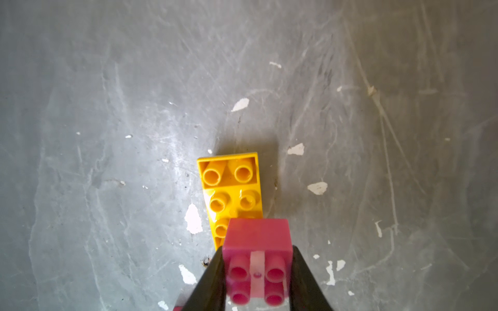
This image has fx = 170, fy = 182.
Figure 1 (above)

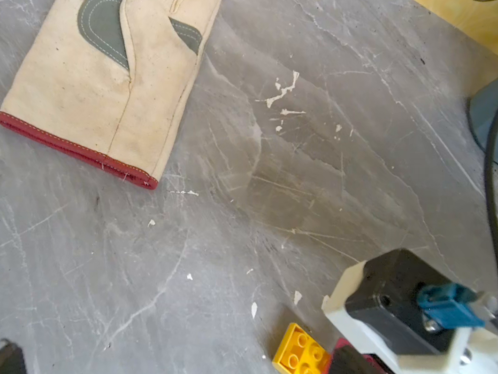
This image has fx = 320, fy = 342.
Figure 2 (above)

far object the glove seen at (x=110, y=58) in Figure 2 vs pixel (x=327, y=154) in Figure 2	pixel (x=327, y=154) in Figure 2
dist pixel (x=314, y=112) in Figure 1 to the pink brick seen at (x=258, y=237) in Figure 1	2.9 in
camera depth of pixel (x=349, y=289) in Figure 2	8.5 in
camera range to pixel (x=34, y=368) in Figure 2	7.0 in
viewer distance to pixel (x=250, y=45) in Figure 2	13.3 in
